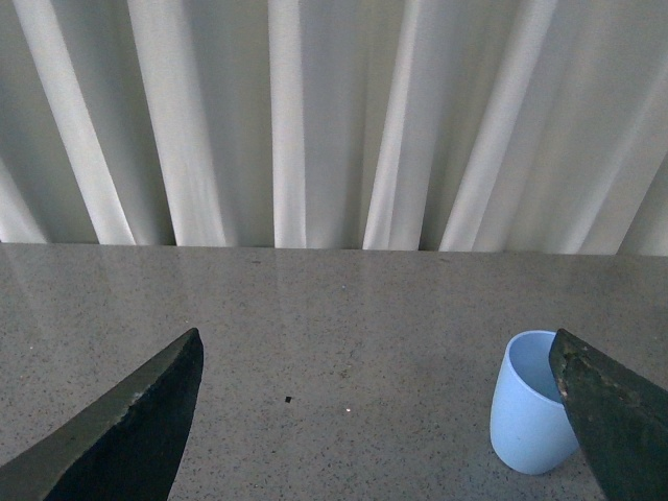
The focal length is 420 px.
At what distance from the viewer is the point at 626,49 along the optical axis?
49.0 centimetres

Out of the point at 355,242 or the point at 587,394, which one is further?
the point at 355,242

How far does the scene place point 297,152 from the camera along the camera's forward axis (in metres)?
0.536

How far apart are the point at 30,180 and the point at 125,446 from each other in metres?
0.672

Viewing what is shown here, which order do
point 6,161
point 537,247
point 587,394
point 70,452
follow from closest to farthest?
point 70,452
point 587,394
point 6,161
point 537,247

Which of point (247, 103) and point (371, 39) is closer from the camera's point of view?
point (371, 39)

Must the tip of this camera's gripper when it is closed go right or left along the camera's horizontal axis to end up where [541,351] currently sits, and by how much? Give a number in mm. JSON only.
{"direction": "right", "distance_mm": 161}

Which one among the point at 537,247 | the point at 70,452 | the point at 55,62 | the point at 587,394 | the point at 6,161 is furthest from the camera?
the point at 537,247

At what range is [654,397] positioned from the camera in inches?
2.89

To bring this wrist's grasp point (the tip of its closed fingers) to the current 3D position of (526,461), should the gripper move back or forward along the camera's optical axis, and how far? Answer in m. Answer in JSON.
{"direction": "forward", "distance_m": 0.229}

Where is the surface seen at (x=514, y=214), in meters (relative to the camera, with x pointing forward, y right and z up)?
(0.613, 0.266, 0.063)

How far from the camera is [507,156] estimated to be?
553 mm

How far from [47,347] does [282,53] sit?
0.413m

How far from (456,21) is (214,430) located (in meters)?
0.497

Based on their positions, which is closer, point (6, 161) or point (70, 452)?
point (70, 452)

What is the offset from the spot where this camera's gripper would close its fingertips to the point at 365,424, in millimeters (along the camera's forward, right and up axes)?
(278, 20, -131)

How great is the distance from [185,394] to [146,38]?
49.7cm

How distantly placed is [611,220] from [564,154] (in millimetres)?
135

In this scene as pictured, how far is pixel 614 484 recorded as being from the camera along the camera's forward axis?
7.9 cm

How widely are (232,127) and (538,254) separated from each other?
1.617 ft

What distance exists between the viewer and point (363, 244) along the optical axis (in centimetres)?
65.0

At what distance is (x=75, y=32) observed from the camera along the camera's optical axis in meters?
0.463

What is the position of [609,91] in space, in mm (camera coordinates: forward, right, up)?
(518, 346, 209)

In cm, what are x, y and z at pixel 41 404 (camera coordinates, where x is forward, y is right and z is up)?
(38.6, -27.4, -13.8)

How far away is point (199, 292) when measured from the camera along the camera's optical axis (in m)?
0.537

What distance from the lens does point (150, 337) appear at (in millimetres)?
465

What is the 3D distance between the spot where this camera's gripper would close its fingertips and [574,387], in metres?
0.046
